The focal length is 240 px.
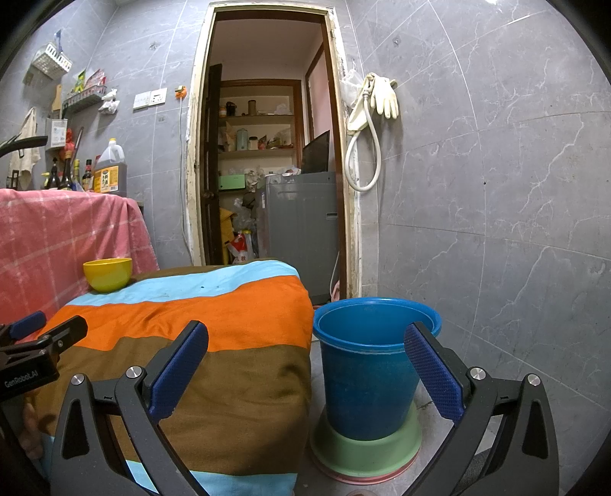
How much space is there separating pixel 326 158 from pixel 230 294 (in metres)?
1.273

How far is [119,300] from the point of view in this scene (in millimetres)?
349

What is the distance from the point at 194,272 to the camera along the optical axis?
1.686ft

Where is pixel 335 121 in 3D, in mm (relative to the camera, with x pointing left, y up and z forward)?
(-168, 681, 1053)

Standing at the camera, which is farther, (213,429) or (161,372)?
(213,429)

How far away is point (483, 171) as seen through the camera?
471 mm

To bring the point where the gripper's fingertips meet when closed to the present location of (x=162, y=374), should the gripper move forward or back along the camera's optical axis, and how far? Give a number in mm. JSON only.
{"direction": "back", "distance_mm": 64}

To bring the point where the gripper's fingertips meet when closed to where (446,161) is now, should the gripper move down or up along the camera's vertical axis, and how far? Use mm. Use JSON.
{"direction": "up", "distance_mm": 332}

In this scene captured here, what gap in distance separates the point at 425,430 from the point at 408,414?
75mm

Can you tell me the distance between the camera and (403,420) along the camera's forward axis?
400mm

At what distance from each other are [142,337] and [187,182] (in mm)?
817

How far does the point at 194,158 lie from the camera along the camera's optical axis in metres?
0.860

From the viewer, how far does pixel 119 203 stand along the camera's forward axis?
59.0 cm

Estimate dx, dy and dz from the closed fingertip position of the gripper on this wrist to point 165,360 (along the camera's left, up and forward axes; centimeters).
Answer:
(5.3, -0.4, -5.8)

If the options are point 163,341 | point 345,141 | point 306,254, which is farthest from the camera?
point 306,254

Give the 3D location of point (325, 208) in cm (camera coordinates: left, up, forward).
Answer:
(-14.1, 28.3, 142.2)

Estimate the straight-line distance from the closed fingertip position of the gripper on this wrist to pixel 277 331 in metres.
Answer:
0.161

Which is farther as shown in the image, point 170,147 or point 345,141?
point 345,141

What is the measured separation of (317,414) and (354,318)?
0.273 meters

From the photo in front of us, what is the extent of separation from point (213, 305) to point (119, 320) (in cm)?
15.1

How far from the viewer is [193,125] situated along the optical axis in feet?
2.727

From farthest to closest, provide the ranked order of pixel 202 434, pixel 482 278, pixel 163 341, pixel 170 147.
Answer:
pixel 170 147 → pixel 482 278 → pixel 163 341 → pixel 202 434

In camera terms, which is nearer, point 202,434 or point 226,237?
point 202,434

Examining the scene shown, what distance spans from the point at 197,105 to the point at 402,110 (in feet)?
2.893

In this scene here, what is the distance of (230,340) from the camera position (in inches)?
10.18

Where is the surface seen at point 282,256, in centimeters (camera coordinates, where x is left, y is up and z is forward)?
(12.3, -1.0, 140.5)

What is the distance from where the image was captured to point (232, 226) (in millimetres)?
1876
